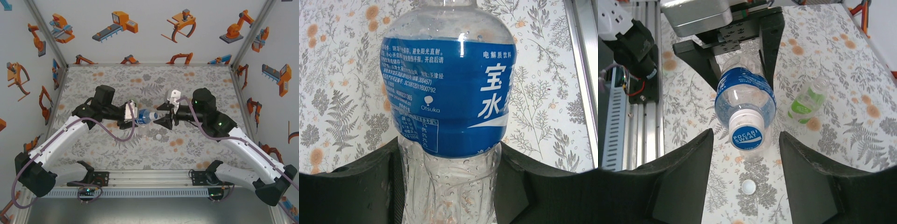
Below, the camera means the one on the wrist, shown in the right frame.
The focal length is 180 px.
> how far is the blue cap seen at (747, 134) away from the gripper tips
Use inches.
0.1
